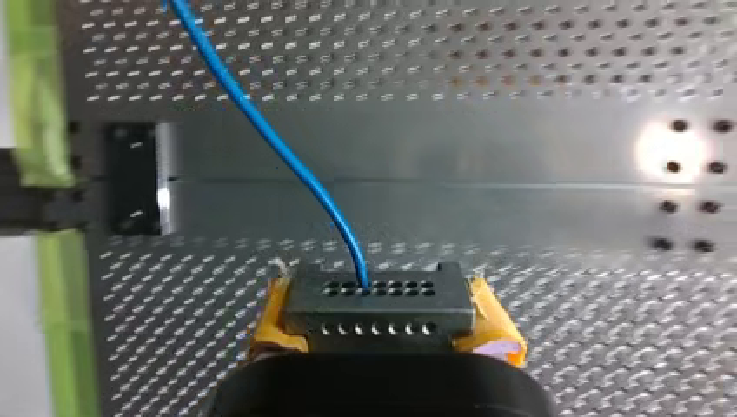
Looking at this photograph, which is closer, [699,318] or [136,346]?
[699,318]

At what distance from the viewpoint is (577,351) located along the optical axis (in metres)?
0.435

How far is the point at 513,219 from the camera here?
42.3cm

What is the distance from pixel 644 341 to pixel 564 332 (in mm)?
62

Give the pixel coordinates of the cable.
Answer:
[277,145]

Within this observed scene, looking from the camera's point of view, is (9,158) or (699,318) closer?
(699,318)

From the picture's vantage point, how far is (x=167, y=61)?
1.450 feet

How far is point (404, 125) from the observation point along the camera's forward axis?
0.422 meters

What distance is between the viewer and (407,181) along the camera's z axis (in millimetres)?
430

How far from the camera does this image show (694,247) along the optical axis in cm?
40.6

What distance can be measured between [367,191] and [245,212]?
110 millimetres

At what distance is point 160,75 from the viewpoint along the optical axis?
44.4cm

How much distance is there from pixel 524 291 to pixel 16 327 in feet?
1.585

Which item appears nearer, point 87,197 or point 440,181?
point 440,181

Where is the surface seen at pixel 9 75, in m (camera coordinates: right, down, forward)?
(-0.320, -0.131, 0.464)

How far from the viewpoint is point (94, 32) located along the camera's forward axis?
44.6 cm

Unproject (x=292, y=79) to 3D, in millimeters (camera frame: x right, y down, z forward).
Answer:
(-64, -118, 428)

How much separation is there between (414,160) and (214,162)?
0.173 metres

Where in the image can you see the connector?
[379, 303]
